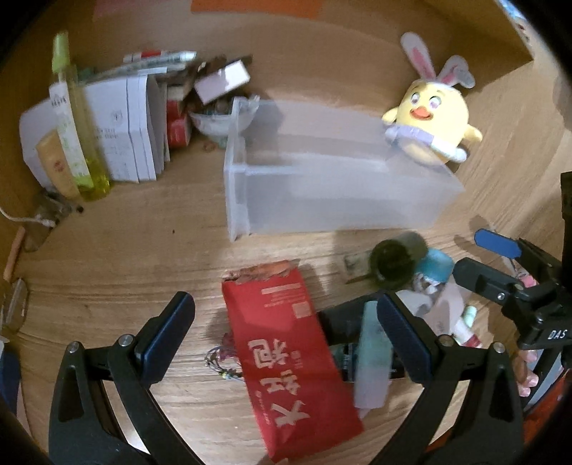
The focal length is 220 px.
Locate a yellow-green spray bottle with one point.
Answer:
(79, 136)

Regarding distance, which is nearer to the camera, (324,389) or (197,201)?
(324,389)

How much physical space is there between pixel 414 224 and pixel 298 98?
0.958ft

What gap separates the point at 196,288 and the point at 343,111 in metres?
0.28

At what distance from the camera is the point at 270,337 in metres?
0.12

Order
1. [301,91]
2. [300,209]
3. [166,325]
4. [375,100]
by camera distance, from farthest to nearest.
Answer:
1. [375,100]
2. [301,91]
3. [300,209]
4. [166,325]

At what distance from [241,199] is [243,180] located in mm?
19

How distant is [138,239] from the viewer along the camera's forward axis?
6.99 inches

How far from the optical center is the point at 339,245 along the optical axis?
0.21m

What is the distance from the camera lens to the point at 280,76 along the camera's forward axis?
308 mm

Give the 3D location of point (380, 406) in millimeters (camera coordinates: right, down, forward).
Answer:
(56, 103, 90)

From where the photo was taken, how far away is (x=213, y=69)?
8.32 inches

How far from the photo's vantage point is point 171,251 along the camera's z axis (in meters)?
0.18

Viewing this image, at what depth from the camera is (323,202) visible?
0.589 ft

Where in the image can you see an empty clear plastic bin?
[322, 186]

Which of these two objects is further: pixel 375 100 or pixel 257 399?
pixel 375 100

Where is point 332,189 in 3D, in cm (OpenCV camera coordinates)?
(3.7, -3.3, 16.8)

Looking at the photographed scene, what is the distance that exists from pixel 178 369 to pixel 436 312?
189 mm

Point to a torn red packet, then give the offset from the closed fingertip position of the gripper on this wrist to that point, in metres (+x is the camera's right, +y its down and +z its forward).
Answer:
(286, 358), offset (0.001, 0.039, -0.018)

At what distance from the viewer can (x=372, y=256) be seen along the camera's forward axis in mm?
167
